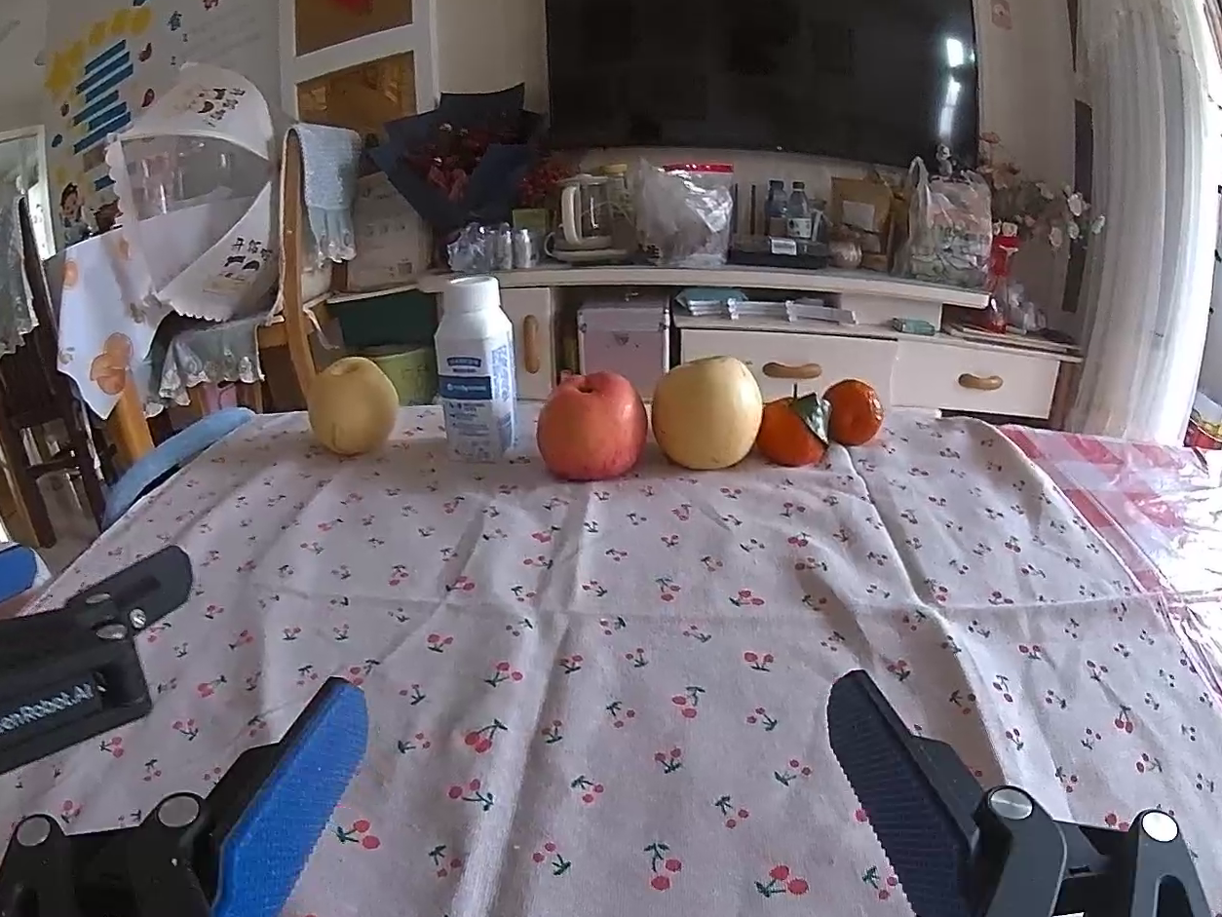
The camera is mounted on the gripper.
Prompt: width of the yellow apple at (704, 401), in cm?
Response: Probably around 7.5 cm.

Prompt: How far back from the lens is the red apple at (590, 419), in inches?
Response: I'd estimate 15.1 in.

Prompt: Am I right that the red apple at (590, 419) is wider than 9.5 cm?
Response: No

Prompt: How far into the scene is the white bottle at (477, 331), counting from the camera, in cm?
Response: I'd estimate 39.7 cm.

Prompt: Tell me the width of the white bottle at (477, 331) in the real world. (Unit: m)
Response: 0.055 m

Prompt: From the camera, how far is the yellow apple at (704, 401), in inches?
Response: Maybe 15.5 in.

